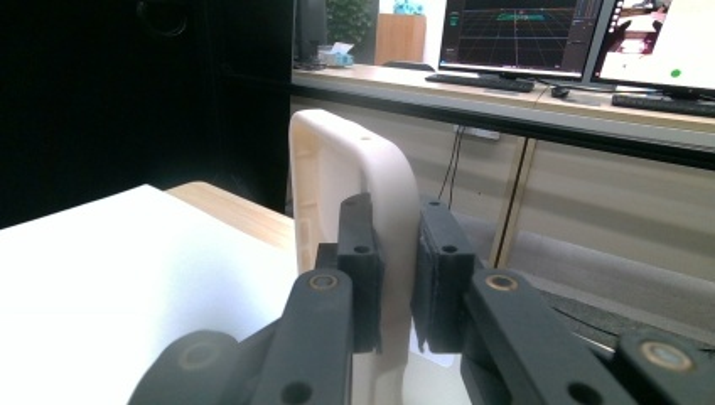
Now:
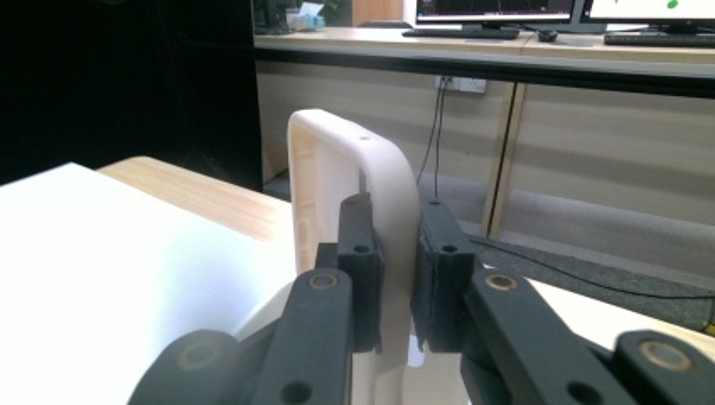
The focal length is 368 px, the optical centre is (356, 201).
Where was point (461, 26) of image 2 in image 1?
[480, 74]
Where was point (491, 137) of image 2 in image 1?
[503, 180]
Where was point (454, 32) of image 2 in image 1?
[473, 81]
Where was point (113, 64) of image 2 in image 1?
[161, 88]
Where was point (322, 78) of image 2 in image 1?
[348, 112]
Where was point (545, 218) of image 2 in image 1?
[550, 260]
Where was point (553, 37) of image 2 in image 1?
[565, 94]
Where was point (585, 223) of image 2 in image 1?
[589, 268]
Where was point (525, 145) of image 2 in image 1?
[534, 190]
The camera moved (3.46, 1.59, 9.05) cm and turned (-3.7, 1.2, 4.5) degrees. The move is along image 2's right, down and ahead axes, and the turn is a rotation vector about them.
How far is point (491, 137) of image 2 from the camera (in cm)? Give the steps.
Same point in image 1: (503, 180)
Lens distortion: small
Without the rotation = (503, 180) rotated by (3.7, -1.2, -4.5) degrees = (492, 145)
Shift in y = 145 - 137 = 8 px, too small to triangulate
Estimated depth: about 128.9 cm
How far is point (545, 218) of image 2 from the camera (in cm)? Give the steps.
Same point in image 1: (550, 260)
Lens distortion: small
Without the rotation = (550, 260) rotated by (3.7, -1.2, -4.5) degrees = (542, 221)
Shift in x = 542 - 545 = -3 px, too small to triangulate
Estimated depth: about 143.8 cm
